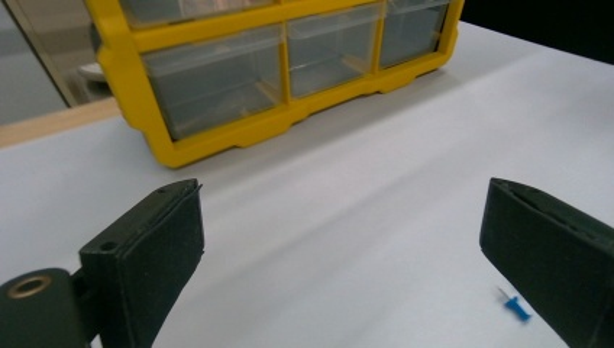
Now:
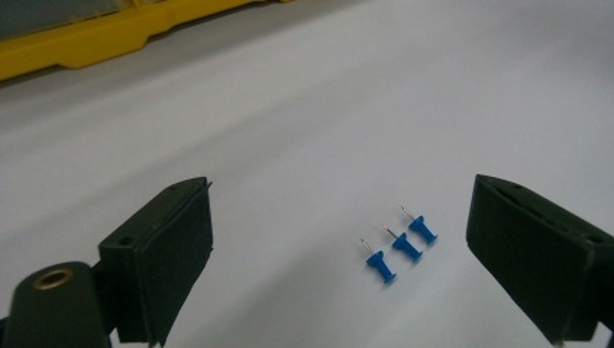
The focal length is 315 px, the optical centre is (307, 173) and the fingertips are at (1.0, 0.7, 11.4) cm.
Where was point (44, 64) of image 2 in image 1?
[227, 146]
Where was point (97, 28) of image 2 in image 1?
[261, 121]
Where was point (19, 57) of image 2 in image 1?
[216, 142]
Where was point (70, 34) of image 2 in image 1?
[243, 126]
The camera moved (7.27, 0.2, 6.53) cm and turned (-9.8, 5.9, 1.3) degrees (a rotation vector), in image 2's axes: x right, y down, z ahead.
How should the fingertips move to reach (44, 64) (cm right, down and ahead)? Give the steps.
Match in image 1: (227, 146)
Lens distortion: small
Corrected for the turn = (227, 146) rotated by (9.8, -5.9, -1.3) degrees = (187, 91)
Shift in x = 187 - 44 = 143 px
Pixels from centre = 187 - 307 = -120 px
Depth = (focal length · move right - pixels from centre · move ahead) / shift = (315 · 7.27 - (-120) · 6.53) / 143 = (2290.05 - (-783.6)) / 143 = 3073.65 / 143 = 21.5 cm
Right of the camera ≈ -18.2 cm
Down from the camera ≈ -7.5 cm
From the fingertips = (right, down, depth) - fingertips = (-18.2, -7.5, 21.5) - (1.0, 0.7, 11.4) = (-19.2, -8.2, 10.1) cm
If I closed now, would that point be between the fingertips? no
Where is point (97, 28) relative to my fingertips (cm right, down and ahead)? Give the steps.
Match in image 1: (261, 121)
Lens distortion: small
Corrected for the turn = (261, 121) rotated by (9.8, -5.9, -1.3) degrees = (222, 63)
Shift in x = 222 - 97 = 125 px
Pixels from centre = 222 - 307 = -85 px
Depth = (focal length · move right - pixels from centre · move ahead) / shift = (315 · 7.27 - (-85) · 6.53) / 125 = (2290.05 - (-555.05)) / 125 = 2845.1 / 125 = 22.8 cm
Right of the camera ≈ -15.4 cm
Down from the camera ≈ -10.6 cm
From the fingertips = (right, down, depth) - fingertips = (-15.4, -10.6, 22.8) - (1.0, 0.7, 11.4) = (-16.4, -11.3, 11.4) cm
If I closed now, would that point be between the fingertips? no
